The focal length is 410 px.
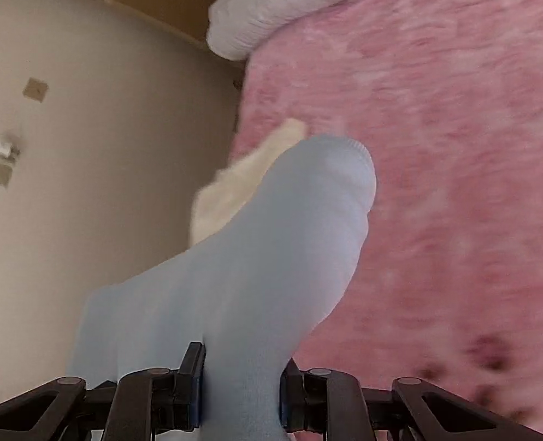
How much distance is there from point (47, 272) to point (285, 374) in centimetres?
146.5

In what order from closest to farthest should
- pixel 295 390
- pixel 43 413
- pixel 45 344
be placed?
pixel 43 413 < pixel 295 390 < pixel 45 344

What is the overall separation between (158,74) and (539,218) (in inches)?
69.20

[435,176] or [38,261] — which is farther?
[38,261]

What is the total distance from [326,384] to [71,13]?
1.95 meters

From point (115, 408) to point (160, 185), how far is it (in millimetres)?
1681

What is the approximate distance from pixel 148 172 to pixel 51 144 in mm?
433

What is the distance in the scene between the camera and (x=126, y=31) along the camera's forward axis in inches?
66.75

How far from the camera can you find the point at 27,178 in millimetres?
1329

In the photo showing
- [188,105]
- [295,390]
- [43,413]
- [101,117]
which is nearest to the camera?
[43,413]

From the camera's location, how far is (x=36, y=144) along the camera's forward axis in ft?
4.50

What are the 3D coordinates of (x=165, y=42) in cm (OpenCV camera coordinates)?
(-49.7, -88.1, 182.6)

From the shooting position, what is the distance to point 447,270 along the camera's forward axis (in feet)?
1.40

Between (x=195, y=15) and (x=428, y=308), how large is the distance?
69.39 inches

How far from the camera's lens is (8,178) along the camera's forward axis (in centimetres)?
127.7

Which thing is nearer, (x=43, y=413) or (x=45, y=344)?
(x=43, y=413)

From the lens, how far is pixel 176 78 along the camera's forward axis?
6.007 feet

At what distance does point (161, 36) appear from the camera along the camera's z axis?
1817 mm

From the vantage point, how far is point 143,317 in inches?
6.96

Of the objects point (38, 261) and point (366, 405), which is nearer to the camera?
point (366, 405)

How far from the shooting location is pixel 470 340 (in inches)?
14.64

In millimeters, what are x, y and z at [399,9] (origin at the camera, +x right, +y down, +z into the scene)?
(228, -371, 623)

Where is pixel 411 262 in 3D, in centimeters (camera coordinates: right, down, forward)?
(16.7, 4.8, 46.7)
